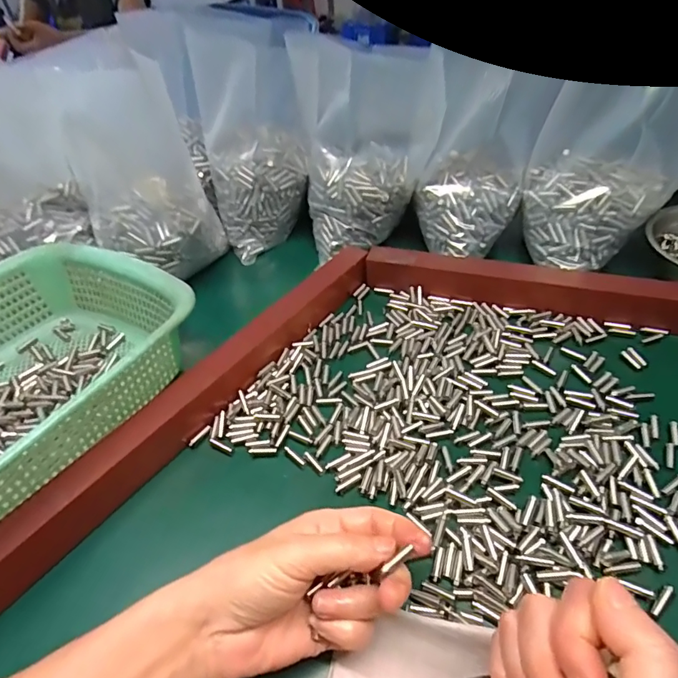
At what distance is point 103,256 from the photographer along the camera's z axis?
1.369ft

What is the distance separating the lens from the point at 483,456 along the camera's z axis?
33.3 cm

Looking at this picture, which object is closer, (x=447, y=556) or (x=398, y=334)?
(x=447, y=556)

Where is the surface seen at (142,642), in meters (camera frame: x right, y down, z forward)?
(-0.092, 0.142, 0.219)

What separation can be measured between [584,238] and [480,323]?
0.126m

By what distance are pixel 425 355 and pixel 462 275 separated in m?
0.098

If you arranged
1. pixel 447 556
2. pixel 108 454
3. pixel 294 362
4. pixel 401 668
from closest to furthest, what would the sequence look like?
pixel 401 668
pixel 447 556
pixel 108 454
pixel 294 362

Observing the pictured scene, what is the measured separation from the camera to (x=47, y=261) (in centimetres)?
45.5

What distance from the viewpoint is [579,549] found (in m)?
0.282

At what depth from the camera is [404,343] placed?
423 millimetres

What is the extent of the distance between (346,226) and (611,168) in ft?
0.897

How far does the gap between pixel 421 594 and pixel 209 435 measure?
7.53 inches

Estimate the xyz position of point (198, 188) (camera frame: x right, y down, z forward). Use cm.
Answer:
(-14.7, -15.7, 48.7)

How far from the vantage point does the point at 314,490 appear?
0.326 meters

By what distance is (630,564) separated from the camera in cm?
27.3

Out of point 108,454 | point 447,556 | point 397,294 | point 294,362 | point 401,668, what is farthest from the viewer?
point 397,294

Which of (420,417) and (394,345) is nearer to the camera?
(420,417)

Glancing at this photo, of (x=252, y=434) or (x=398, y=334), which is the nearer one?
(x=252, y=434)

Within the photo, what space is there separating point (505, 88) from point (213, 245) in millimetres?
326

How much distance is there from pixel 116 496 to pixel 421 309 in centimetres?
29.9

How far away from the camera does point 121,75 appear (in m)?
0.416

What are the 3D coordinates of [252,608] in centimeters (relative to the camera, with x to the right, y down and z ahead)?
(-4.1, 12.7, 22.0)

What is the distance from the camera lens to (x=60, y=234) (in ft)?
1.564
